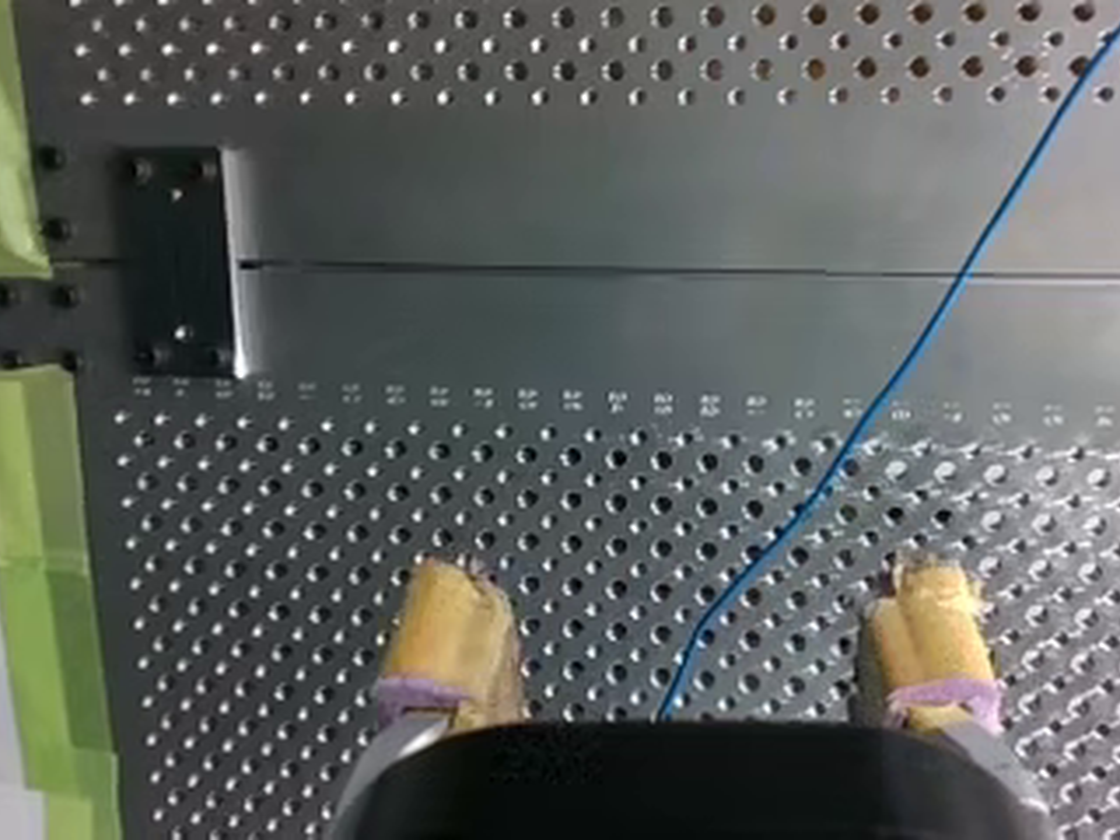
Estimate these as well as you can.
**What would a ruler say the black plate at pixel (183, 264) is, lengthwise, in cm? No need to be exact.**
10 cm

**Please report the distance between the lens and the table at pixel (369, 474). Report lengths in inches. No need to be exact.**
19 in

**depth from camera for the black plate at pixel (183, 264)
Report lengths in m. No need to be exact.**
0.46 m

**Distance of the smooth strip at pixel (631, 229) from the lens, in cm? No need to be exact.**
43 cm

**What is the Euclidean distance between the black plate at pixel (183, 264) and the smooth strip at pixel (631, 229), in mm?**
197 mm

